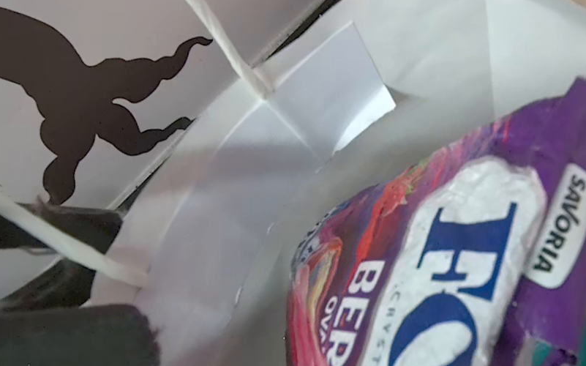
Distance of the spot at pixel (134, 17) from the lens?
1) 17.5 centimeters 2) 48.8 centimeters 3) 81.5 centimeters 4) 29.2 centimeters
2
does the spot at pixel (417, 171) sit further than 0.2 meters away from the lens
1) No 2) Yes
1
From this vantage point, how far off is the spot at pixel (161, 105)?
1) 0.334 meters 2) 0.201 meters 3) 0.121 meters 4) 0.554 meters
4
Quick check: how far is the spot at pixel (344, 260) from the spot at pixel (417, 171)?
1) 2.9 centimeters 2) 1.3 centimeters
1
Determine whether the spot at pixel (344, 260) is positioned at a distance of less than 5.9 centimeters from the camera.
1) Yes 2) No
2
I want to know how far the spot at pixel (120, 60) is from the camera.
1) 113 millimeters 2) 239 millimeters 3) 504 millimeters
3
